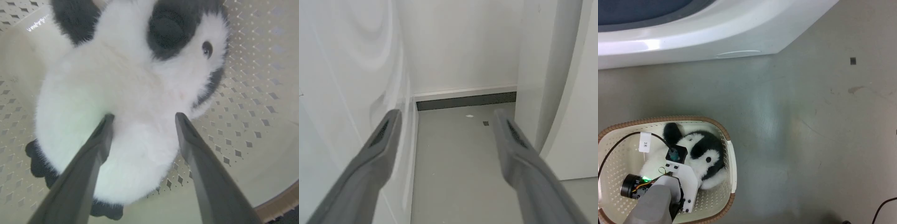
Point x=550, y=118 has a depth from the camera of 47 cm.
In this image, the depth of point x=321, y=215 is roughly 6 cm.
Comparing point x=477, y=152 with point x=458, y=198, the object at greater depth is point x=477, y=152.
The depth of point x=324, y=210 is 6 cm.
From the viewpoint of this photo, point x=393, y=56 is 50 cm away.
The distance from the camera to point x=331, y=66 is 22 cm.
